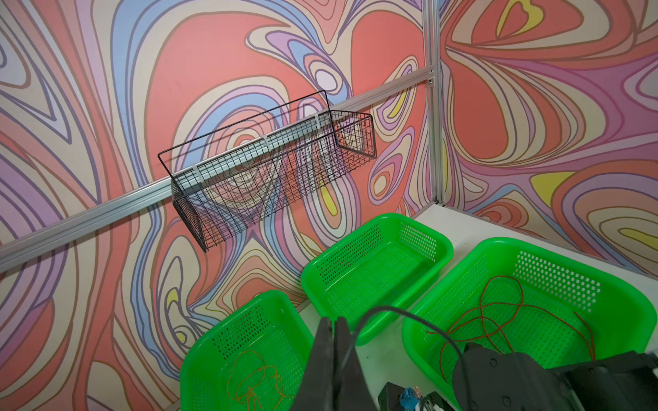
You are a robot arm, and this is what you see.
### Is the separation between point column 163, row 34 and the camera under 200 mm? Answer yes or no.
no

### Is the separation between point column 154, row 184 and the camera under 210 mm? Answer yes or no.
no

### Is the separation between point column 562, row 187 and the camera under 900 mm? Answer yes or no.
yes

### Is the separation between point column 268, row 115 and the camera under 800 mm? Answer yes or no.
yes

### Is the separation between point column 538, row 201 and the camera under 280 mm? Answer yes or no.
no

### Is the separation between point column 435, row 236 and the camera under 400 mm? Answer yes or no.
no

